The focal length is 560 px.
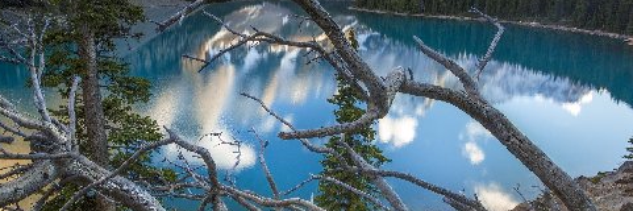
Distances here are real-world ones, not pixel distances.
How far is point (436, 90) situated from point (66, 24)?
365 inches

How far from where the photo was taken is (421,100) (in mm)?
45738

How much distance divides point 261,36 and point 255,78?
47.0 meters

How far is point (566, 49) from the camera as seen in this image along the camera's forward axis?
78486 millimetres

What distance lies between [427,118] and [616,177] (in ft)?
55.2

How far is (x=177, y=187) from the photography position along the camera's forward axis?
4.04 m

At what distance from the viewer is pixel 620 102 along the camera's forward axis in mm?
47215

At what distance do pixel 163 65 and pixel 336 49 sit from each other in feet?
178

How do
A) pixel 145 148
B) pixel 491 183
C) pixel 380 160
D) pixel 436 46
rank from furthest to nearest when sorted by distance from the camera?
pixel 436 46 > pixel 491 183 > pixel 380 160 > pixel 145 148

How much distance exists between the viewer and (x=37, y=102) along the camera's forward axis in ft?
13.1

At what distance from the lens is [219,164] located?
26346mm

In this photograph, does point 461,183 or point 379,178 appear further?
point 461,183

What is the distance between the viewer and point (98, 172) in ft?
12.0

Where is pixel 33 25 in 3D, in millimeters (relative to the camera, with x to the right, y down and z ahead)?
(-2719, -765, 5336)

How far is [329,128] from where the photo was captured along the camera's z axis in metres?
2.69

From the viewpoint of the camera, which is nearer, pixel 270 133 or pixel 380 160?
pixel 380 160

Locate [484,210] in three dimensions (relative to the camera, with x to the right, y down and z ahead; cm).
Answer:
(105, 65, 347)

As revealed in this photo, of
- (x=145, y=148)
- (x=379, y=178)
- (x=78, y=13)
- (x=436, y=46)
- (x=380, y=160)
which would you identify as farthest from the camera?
(x=436, y=46)

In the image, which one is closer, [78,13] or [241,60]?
[78,13]

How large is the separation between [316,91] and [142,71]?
17.1 metres

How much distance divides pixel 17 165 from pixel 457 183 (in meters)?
25.7

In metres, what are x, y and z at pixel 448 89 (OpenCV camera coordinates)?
(0.80, -0.10, 3.39)

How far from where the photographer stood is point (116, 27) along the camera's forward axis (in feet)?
36.2
